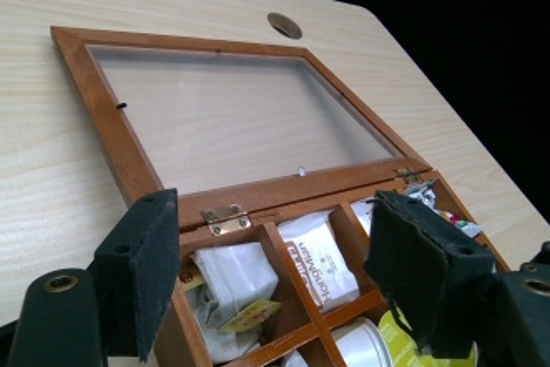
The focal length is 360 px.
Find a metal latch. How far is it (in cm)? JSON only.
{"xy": [226, 220], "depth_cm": 18.9}
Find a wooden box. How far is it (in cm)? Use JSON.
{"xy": [231, 123], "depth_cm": 30.6}
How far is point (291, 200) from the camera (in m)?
0.218
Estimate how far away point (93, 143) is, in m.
0.238
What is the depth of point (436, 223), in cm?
8.3
